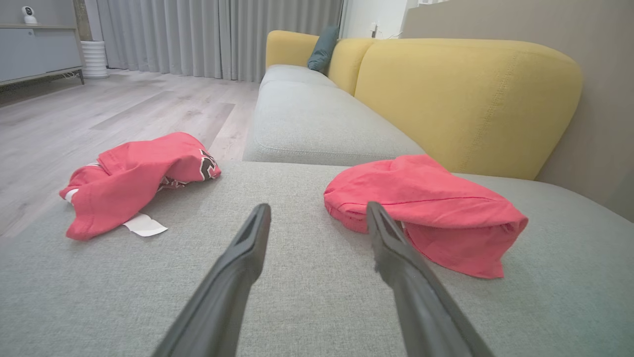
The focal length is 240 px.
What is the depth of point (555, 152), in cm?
69.7
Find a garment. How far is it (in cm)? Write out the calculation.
Location: (421, 208)
Opposite edges: (340, 173), (514, 241)
Size in pixels = √((514 − 340)² + (241 − 173)²) = 187 px
Physical size ≈ 20.0 cm
Depth = focal length × physical size / size in pixels = 240 × 20.0 / 187 = 25.7 cm
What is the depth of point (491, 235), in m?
0.24
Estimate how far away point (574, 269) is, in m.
0.30
